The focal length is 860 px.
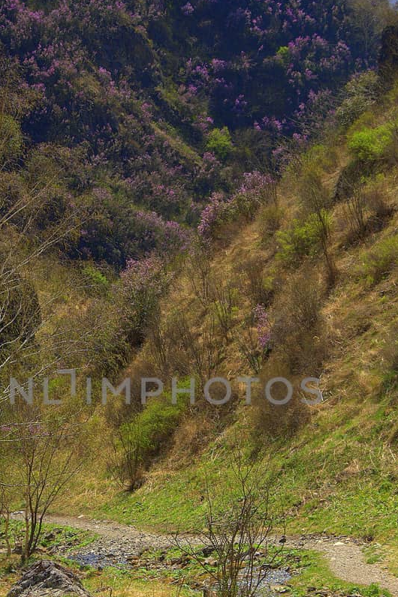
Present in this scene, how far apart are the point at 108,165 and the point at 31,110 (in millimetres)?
5968

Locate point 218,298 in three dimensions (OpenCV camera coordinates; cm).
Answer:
(75, 2, 3350)

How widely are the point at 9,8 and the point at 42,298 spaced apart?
46.4 metres

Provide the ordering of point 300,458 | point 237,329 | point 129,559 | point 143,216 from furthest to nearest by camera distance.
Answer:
point 143,216 → point 237,329 → point 300,458 → point 129,559

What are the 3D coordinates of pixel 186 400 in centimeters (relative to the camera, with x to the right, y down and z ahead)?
(-43, 356, 2977)

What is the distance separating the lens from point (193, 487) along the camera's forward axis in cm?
2485

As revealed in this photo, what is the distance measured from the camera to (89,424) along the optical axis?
104ft

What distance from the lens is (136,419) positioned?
30156 millimetres

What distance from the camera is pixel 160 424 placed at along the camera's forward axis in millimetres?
28816

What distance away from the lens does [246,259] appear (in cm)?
3496

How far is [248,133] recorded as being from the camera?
63750 millimetres

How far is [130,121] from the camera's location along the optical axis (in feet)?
198

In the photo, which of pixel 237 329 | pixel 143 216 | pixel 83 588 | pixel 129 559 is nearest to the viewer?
pixel 83 588

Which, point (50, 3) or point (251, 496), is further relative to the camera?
point (50, 3)

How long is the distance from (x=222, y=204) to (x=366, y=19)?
37437 mm

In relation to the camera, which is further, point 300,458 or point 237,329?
point 237,329

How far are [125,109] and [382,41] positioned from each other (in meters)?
25.6

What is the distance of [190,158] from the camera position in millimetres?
60594

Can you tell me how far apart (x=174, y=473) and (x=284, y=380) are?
4544mm

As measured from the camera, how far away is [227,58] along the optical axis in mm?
69147

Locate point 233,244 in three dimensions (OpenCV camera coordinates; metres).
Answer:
(1.44, -2.27, 37.75)

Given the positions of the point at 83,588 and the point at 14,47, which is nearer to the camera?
the point at 83,588

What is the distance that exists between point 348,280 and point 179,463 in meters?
7.94
